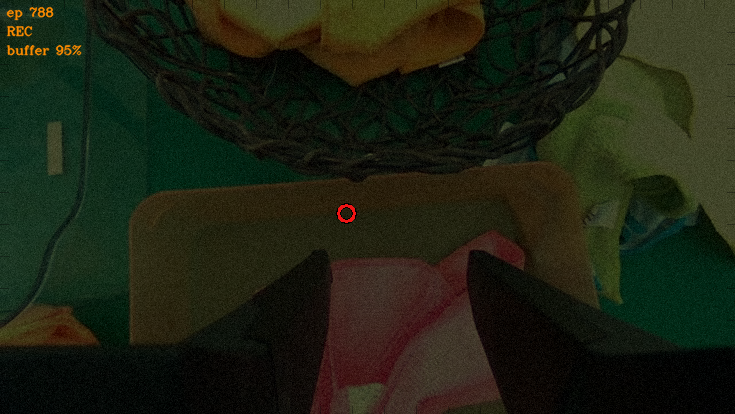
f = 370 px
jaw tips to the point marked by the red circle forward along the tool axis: 16.1 centimeters.
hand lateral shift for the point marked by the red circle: 2.6 centimeters to the left.
